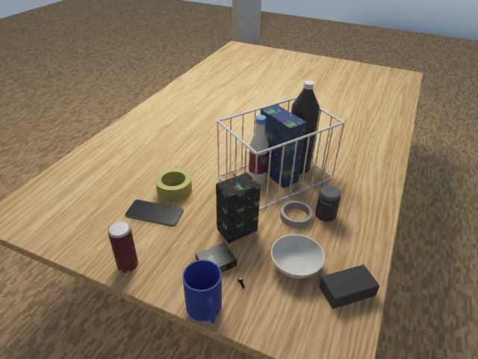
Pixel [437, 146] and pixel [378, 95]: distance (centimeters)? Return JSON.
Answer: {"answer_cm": 106.0}
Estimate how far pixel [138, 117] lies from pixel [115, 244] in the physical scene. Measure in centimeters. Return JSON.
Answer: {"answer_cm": 81.8}
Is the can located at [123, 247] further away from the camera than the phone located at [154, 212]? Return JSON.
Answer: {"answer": false}
